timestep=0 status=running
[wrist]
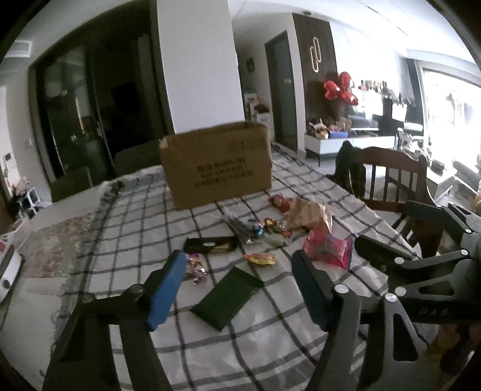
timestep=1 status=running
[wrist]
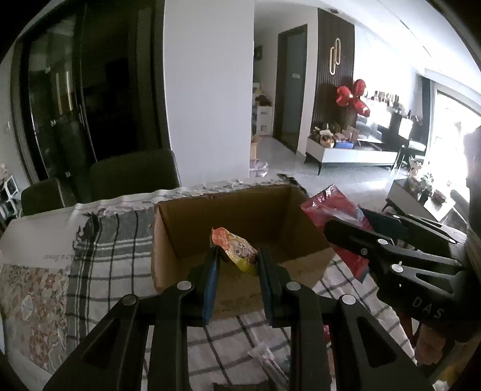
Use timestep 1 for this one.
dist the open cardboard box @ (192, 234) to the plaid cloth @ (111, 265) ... 22 centimetres
